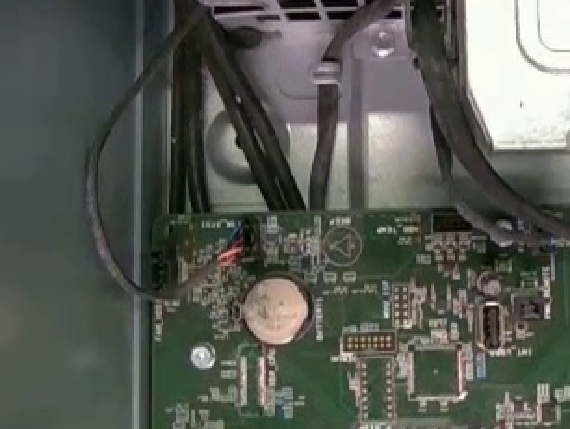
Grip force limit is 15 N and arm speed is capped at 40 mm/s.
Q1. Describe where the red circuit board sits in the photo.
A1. The board is green, not red; it's along the bottom.

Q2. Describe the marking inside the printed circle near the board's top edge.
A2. It is a pale triangle outline printed inside the circle.

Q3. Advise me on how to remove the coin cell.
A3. Power off first, then ease it out gently without prying hard.

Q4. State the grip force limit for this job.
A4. 15 N

Q5. How much distance separates the camera from the spot at pixel x=413, y=257?
A5. Around 23.0 cm.

Q6. Does the spot at pixel x=440, y=132 appear closer to the camera than the round shiny coin battery at x=273, y=305 in this picture? (yes/no)
A6. yes

Q7. Depth reading at the spot at pixel x=149, y=164?
A7. The depth is 24.5 cm.

Q8. What's the distance between the spot at pixel x=401, y=97 and the spot at pixel x=119, y=0?
A8. Looks like 9.3 cm.

